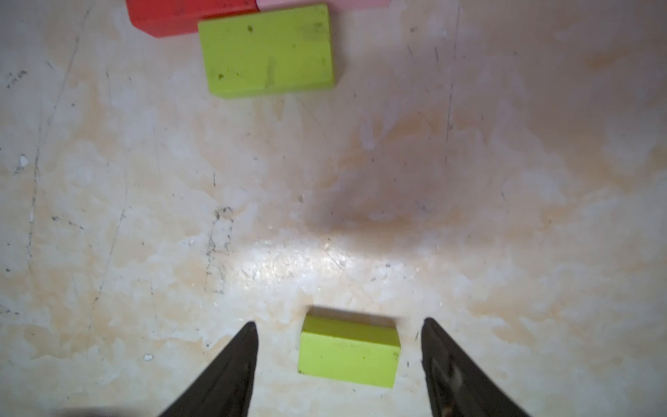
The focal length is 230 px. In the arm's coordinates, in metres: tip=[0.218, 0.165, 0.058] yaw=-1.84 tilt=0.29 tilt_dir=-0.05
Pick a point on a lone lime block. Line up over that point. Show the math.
Lone lime block: at (348, 355)
Spot straight below the gripper: (341, 278)
Offset right in the image ≈ 0.006 m
Offset up in the image ≈ -0.039 m
Image right, in the arm's axes = (cos(yaw), sin(yaw)) = (cos(-1.84), sin(-1.84)) = (-0.266, -0.964)
Image up, in the arm's axes = (-sin(yaw), cos(yaw)) = (0.964, -0.266)
Move = offset right * image right + offset up * image up = 0.006 * (-0.266, -0.964) + (-0.039) * (0.964, -0.266) = (-0.039, 0.005) m
Target = tip + move = (0.218, 0.165) + (-0.039, 0.005) = (0.179, 0.170) m
Distance to move = sqrt((-0.039)^2 + 0.005^2) = 0.039 m
Lined up before the move (within 0.02 m)? 0.039 >= 0.02, so no
